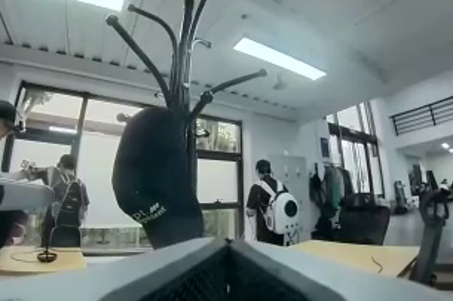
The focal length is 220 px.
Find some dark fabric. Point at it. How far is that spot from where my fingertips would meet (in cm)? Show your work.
Where the fingertips would meet: at (215, 235), depth ≈ 10.7 cm
Dark fabric: at (155, 193), depth ≈ 34.4 cm
Ahead = object depth − fingertip depth = 34.4 − 10.7 = 23.7 cm
Right of the fingertips ≈ -11.2 cm
Down from the fingertips ≈ 4.8 cm
Distance = √(ahead² + right² + down²) = √(23.7² + (-11.2)² + 4.8²) = 26.6 cm
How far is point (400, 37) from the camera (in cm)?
219.8
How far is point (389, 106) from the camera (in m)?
5.044
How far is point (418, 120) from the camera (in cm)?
454.6
